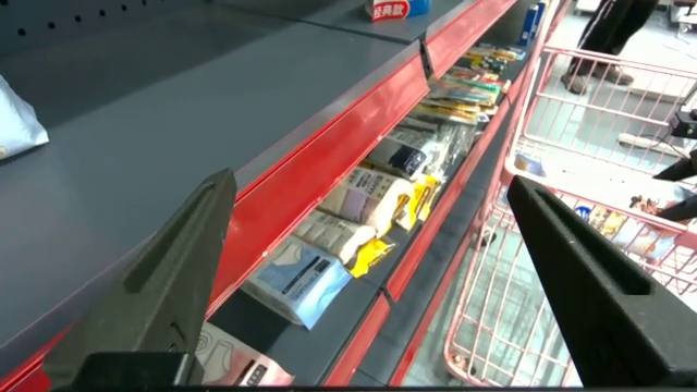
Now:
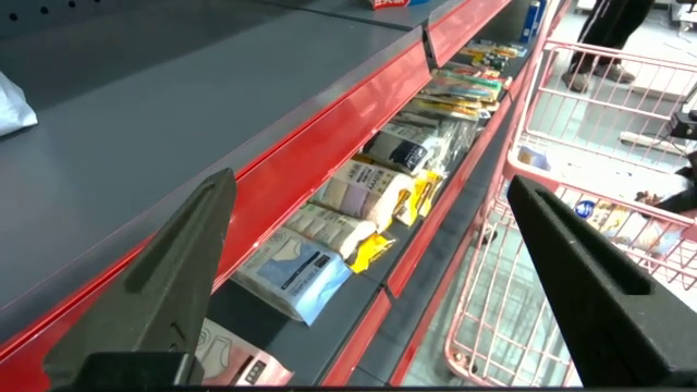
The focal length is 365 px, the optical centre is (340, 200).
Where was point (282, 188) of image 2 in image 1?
[284, 205]
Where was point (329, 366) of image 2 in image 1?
[330, 369]
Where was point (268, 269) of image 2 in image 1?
[269, 274]
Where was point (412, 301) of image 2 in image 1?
[411, 303]
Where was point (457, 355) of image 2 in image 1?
[457, 357]
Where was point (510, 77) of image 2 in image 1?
[508, 81]
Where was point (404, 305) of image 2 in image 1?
[403, 307]
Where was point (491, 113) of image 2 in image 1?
[490, 117]
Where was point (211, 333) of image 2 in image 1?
[213, 338]
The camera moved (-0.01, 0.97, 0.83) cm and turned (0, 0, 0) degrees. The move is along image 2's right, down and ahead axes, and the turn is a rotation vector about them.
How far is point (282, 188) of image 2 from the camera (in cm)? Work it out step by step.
Match in image 1: (284, 205)
Lens distortion: small
Corrected for the turn = (284, 205) rotated by (0, 0, 0) degrees = (284, 205)
Shift in y = 205 - 188 = 17 px
Pixels from centre = 205 - 200 = 5 px
Depth = (focal length * move down - pixels from centre * move ahead) / shift = (365 * 0.97 - 5 * 0.83) / 17 = (354.05 - 4.15) / 17 = 349.9 / 17 = 20.6 cm
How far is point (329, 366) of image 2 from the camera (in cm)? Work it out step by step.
Match in image 1: (330, 369)
Lens distortion: small
Corrected for the turn = (330, 369) rotated by (0, 0, 0) degrees = (330, 369)
Shift in y = 369 - 366 = 3 px, too small to triangulate
Estimated depth ≈ 54.4 cm
